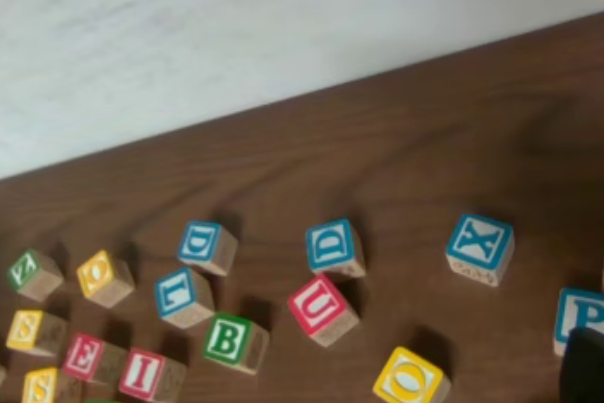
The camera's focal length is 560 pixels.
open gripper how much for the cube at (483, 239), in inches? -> Approximately 1.3 in
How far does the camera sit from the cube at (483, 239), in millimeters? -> Approximately 324 mm
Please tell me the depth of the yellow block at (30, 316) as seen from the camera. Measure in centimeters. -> Approximately 44.8 cm
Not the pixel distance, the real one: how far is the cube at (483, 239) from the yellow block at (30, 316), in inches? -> Approximately 13.7 in
